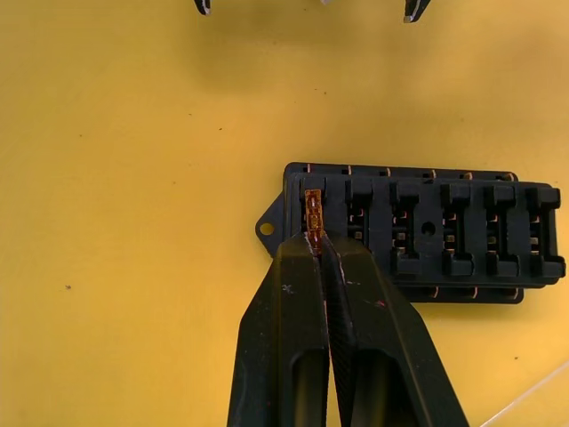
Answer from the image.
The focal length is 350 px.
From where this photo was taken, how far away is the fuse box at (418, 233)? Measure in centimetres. Approx. 11.1 centimetres
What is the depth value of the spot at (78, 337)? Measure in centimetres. Approx. 11.9 centimetres
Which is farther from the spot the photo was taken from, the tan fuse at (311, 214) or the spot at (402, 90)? The spot at (402, 90)
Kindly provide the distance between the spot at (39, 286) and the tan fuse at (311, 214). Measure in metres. Approx. 0.097 metres
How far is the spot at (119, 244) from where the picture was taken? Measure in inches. Approx. 4.9 inches
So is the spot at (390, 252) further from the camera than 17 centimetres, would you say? Nope
